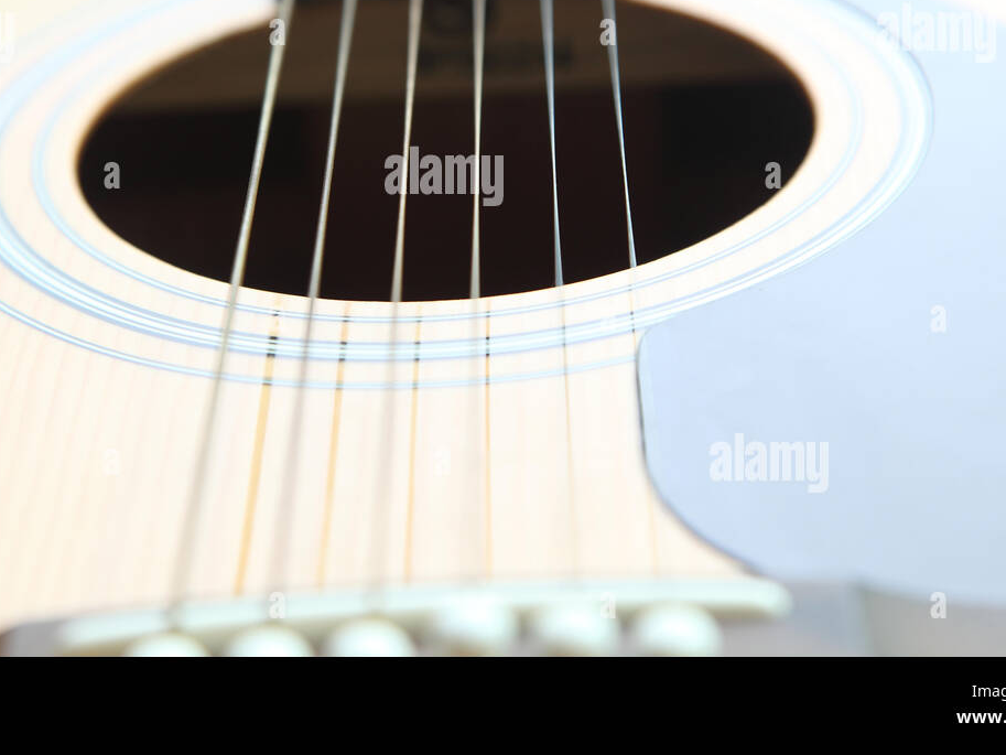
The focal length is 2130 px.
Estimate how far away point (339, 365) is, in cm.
25.9
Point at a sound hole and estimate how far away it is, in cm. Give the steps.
Position in the image: (668, 136)
Edges: (77, 170), (811, 119)
Size in the image = sqrt((811 - 77)^2 + (170 - 119)^2) = 736 px
Physical size ≈ 10.7 cm
Depth = focal length * physical size / size in the image = 2130 * 10.7 / 736 = 31.0 cm
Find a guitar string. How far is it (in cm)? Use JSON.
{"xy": [227, 325], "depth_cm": 26.6}
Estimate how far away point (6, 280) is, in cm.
27.8
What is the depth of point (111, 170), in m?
0.310
